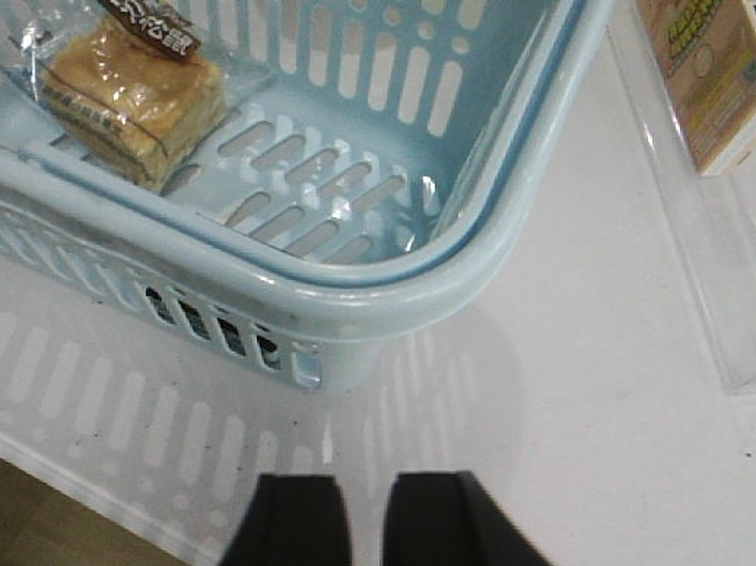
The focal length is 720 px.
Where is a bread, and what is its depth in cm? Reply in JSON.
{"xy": [140, 108], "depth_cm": 38.0}
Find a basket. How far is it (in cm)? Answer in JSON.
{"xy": [358, 197], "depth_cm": 42.5}
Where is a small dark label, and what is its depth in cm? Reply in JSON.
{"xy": [156, 25], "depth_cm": 39.3}
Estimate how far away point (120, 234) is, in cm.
20.2
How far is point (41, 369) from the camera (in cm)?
37.8
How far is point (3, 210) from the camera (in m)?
0.22
